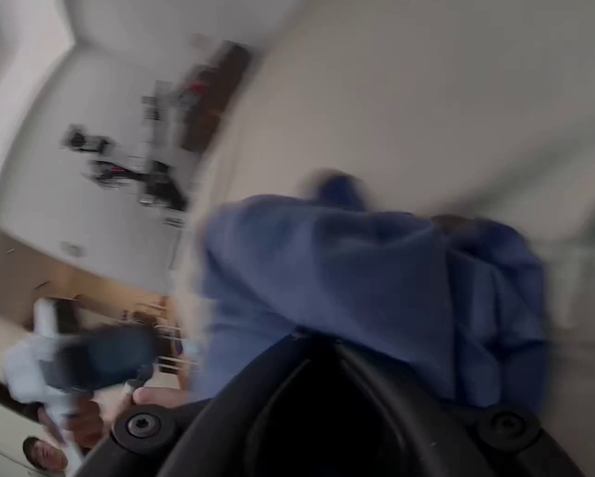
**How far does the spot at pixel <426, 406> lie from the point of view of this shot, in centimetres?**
5 centimetres

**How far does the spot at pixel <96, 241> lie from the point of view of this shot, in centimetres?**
149 centimetres

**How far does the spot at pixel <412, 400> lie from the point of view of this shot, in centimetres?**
6 centimetres

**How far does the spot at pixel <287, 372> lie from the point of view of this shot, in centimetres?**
7 centimetres

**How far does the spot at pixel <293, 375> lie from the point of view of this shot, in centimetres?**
7 centimetres

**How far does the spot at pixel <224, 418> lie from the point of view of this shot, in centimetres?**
5 centimetres

